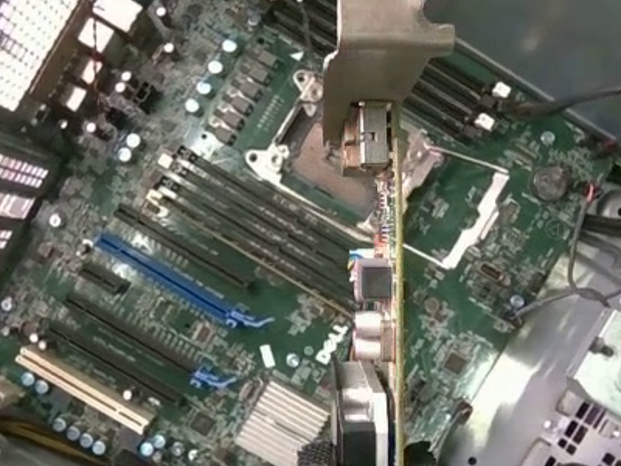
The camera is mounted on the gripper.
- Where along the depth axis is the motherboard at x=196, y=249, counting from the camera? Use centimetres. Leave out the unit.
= 36.8
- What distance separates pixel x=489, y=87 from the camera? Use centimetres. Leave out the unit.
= 36.2
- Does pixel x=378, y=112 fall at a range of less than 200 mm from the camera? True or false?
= true
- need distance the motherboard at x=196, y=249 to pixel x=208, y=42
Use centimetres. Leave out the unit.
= 12.4
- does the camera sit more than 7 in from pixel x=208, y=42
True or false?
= true
